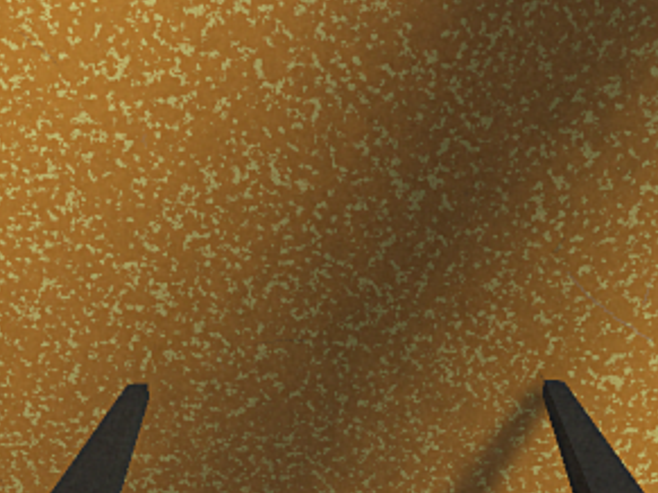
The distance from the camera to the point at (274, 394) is 19.0 centimetres.
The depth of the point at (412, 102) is 16.2 centimetres.
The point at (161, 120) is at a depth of 16.6 centimetres.
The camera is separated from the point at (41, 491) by 20.4 centimetres.
